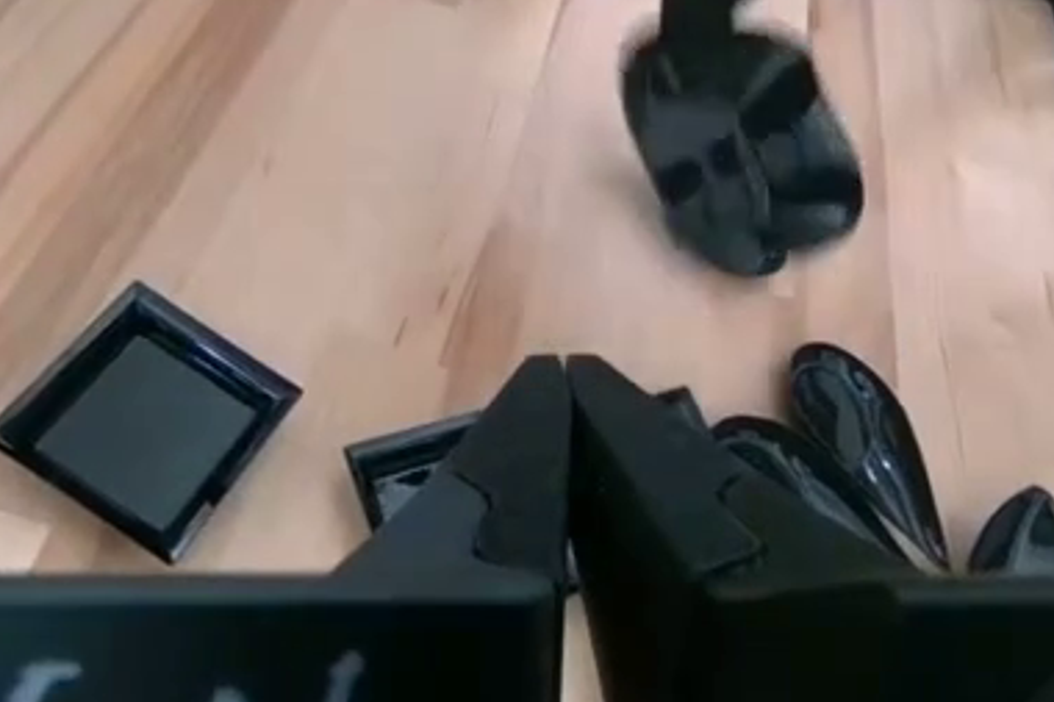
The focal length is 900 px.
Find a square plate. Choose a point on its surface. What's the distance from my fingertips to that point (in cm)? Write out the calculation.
Where the fingertips would meet: pixel (570, 405), depth ≈ 11.0 cm
Square plate: pixel (137, 428), depth ≈ 26.0 cm
Forward = object depth − fingertip depth = 26.0 − 11.0 = 15.0 cm
Right of the fingertips ≈ -11.2 cm
Down from the fingertips ≈ 3.4 cm
Total distance = √(forward² + right² + down²) = √(15.0² + (-11.2)² + 3.4²) = 19.0 cm
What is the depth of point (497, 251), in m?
0.347
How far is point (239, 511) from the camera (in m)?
0.263
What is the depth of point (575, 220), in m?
0.368
